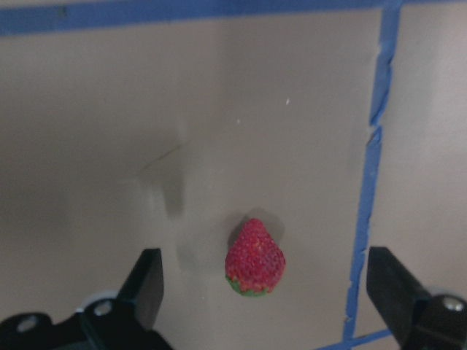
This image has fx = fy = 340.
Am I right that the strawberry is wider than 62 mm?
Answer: No.
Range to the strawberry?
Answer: It's 167 mm away.
